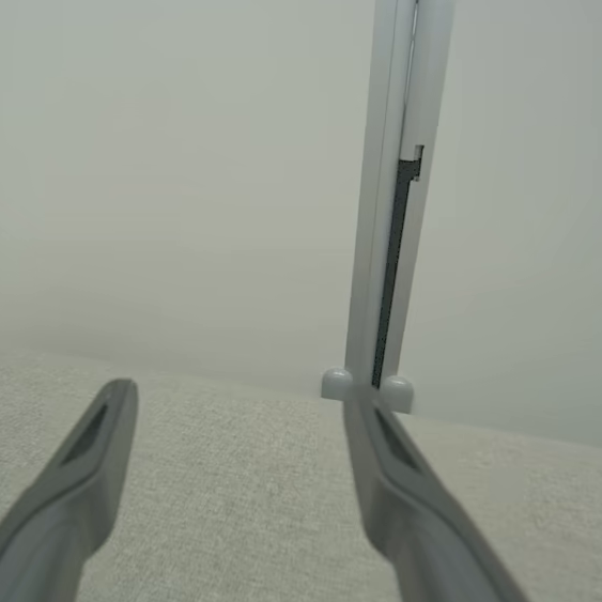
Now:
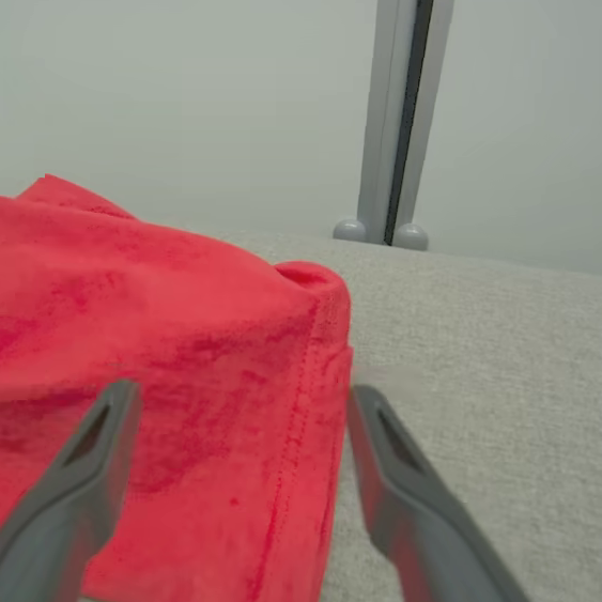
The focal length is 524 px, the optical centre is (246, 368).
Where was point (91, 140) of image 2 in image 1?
[96, 285]
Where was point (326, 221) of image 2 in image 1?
[313, 370]
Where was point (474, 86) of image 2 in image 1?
[449, 255]
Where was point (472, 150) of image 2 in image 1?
[450, 309]
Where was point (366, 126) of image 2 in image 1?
[352, 285]
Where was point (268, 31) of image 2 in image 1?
[264, 202]
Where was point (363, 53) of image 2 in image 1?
[348, 224]
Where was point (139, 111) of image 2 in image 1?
[143, 262]
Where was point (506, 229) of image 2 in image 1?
[487, 381]
